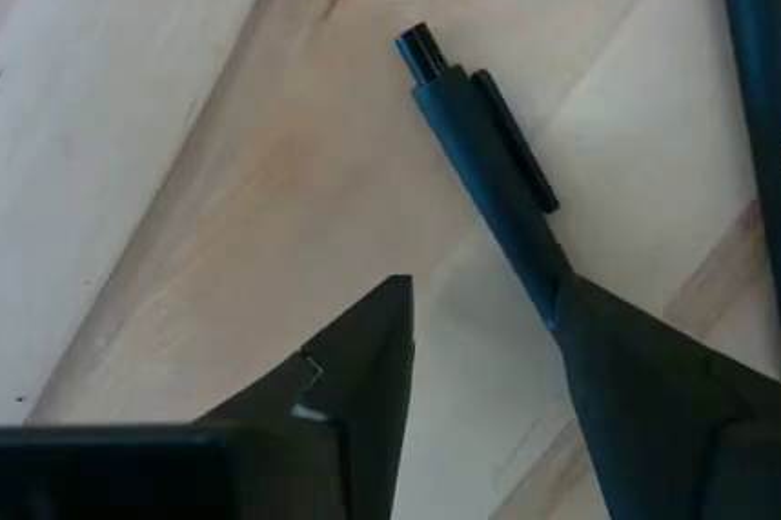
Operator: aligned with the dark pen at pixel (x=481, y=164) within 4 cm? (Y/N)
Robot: Y
